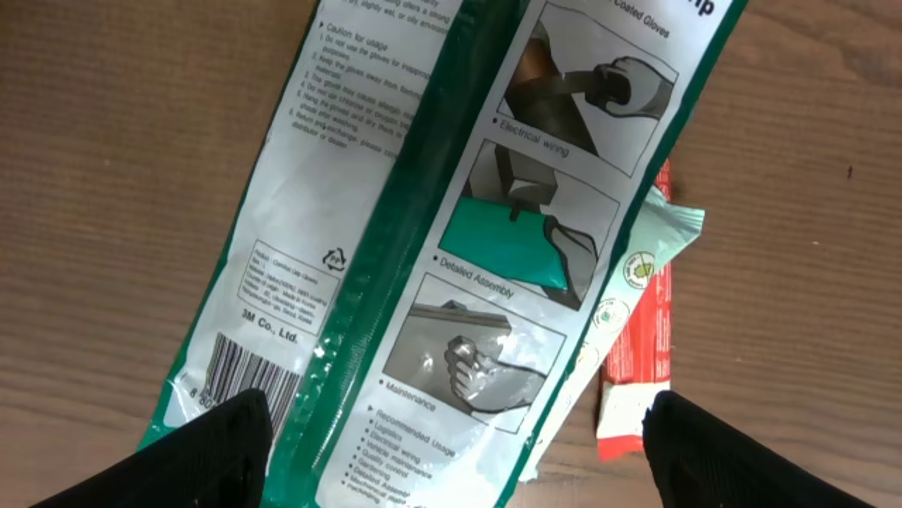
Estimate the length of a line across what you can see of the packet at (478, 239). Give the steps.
Actual span ≈ 12.7 cm
Opposite edges: (267, 139), (598, 297)
Span in the image = √((598 - 267)² + (297 - 139)²) = 367 px
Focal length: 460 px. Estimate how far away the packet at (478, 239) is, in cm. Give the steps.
Depth = focal length × actual span / span in the image = 460 × 12.7 / 367 = 15.9 cm
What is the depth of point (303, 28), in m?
0.168
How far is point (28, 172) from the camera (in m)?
0.168
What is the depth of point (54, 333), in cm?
17.6
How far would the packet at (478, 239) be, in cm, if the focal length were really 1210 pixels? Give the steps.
Depth = focal length × actual span / span in the image = 1210 × 12.7 / 367 = 41.9 cm
